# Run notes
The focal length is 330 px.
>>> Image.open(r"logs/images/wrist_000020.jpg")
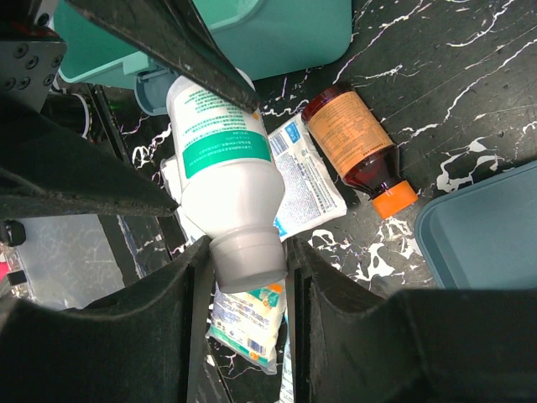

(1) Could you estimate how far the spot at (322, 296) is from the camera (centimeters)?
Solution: 7.7
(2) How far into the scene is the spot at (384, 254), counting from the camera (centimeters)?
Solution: 26.3
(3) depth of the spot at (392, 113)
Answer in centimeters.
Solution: 24.6
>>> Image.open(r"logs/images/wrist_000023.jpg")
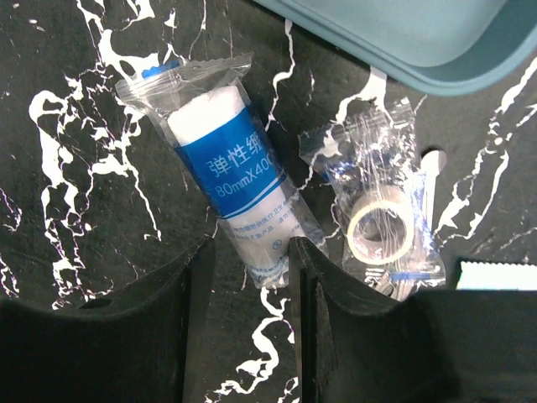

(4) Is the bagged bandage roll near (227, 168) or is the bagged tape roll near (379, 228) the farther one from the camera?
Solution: bagged tape roll
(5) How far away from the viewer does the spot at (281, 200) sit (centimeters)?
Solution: 13.3
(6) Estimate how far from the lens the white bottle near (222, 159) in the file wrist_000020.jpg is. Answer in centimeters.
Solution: 13.0
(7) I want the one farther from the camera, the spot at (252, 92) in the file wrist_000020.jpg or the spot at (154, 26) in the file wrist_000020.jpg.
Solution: spot at (252, 92) in the file wrist_000020.jpg
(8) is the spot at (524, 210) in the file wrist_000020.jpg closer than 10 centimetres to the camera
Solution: no
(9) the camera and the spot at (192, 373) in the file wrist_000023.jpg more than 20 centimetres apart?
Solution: no
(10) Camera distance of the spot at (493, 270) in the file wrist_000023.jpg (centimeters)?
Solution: 16.2
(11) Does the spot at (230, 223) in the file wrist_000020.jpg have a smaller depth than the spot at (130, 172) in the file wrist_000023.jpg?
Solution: yes
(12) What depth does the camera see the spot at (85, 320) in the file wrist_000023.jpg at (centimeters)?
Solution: 4.2
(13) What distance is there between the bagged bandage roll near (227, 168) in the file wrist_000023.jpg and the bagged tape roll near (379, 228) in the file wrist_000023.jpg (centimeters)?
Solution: 7.1
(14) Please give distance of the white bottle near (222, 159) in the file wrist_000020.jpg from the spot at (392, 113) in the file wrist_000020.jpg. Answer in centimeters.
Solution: 16.9
